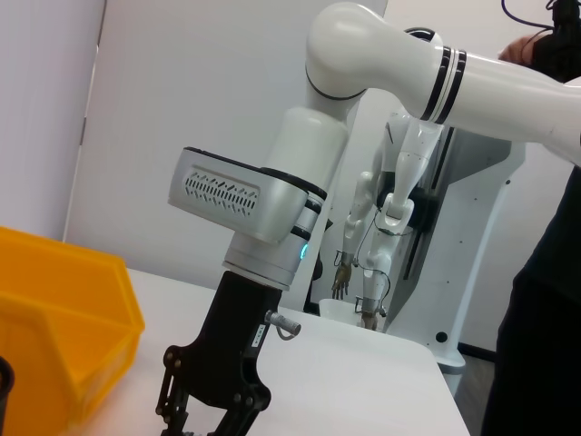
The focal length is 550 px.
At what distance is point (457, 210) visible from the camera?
6.715 feet

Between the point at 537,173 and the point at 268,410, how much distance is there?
2.551 metres

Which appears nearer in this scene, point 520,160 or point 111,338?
point 111,338

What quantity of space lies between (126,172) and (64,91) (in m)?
0.150

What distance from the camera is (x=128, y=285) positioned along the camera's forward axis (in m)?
0.523

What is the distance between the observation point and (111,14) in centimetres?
81.4

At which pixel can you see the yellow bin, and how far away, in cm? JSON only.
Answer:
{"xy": [54, 300], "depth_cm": 52.3}

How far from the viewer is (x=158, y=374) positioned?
57.1 cm

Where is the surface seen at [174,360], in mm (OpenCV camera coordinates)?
(-84, 107, 425)

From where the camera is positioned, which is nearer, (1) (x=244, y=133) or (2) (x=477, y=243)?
(1) (x=244, y=133)

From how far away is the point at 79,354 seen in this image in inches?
20.73

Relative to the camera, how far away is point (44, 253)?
517 mm

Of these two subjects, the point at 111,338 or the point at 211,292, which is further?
the point at 211,292

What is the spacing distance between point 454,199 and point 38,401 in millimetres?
1833

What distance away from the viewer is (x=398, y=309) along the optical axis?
215.8cm

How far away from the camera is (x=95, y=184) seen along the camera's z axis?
87.1 cm

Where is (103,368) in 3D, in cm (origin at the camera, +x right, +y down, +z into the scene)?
(-14.5, 11.8, 44.5)

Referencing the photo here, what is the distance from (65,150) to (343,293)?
1890 mm
